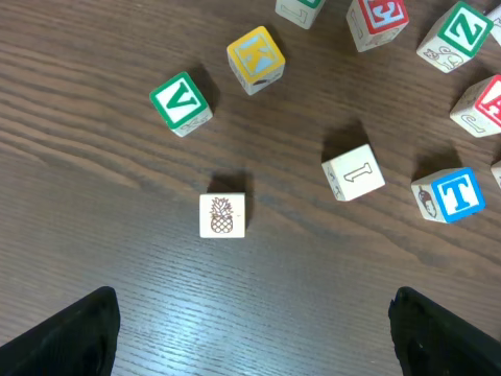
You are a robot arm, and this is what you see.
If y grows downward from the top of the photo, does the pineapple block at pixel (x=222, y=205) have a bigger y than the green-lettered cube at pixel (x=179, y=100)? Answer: yes
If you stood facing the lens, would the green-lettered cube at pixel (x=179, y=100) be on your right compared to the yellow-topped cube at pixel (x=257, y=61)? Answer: yes
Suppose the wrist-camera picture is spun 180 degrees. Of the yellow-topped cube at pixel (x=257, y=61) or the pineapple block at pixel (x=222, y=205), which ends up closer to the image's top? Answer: the pineapple block
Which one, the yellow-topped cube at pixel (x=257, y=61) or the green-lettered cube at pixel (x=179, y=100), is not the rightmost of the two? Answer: the green-lettered cube
